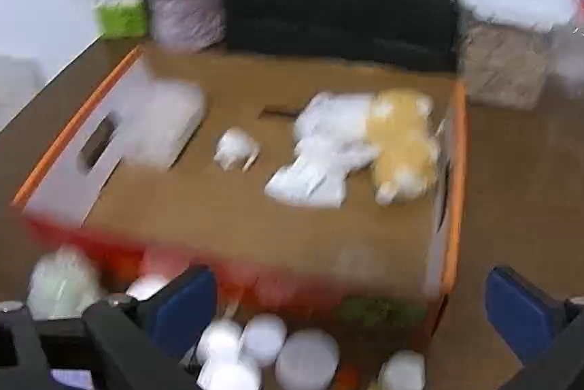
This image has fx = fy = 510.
Along the camera's depth axis, is the pale green ball closer or farther than the white plug?

closer

To get the white plug over to the pale green ball, would it have to go right or left in the image?

left

Going by the photo, to move the orange-edged cardboard box @ (455, 180) to where the white plug is, would you go right or left?

left

When the yellow plush toy is moved to the white plug, does it go right or left in the photo?

left

Up or down in the image: which way must the pale green ball move to reach the yellow plush toy?

up

Given a maximum jaw aperture of 0.07 meters, is the white plug too wide to be grasped between the jaws? Return a boolean.

false

